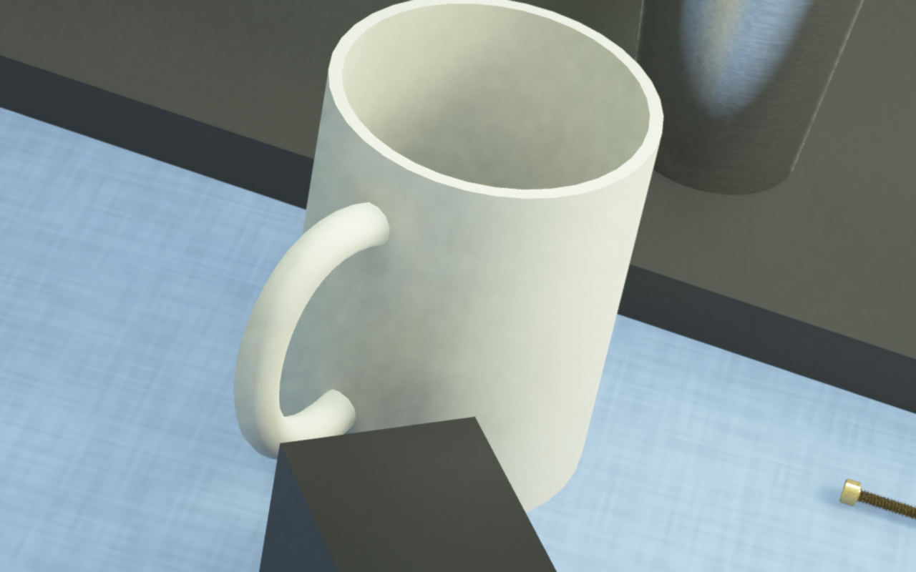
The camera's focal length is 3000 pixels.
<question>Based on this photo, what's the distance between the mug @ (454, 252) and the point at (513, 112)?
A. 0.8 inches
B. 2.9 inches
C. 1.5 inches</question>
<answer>B.</answer>
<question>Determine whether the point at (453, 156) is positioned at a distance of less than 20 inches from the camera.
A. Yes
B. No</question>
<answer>B.</answer>
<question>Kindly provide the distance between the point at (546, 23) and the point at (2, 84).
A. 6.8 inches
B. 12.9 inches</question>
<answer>A.</answer>
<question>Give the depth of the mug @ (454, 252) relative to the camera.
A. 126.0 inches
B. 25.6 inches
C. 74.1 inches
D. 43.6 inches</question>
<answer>B.</answer>
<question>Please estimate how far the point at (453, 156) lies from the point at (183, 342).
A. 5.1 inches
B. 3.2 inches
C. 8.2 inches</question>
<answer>B.</answer>
